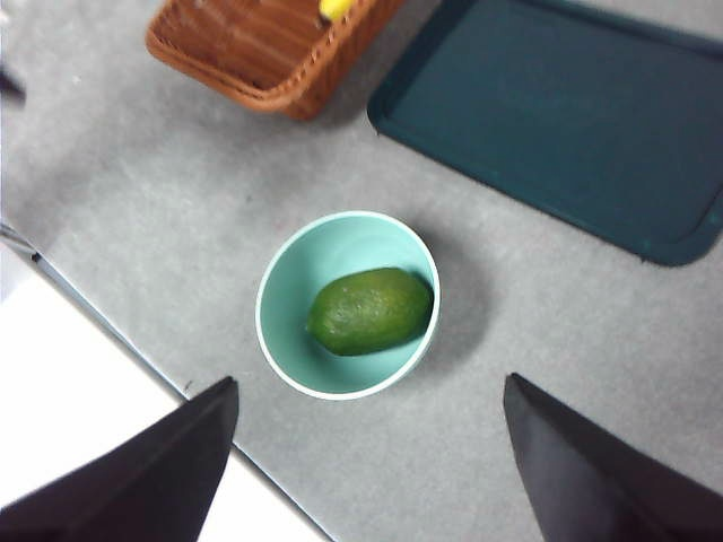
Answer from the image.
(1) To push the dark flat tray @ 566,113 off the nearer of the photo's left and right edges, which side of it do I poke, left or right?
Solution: left
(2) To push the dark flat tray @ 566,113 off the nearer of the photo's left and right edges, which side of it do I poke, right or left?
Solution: left
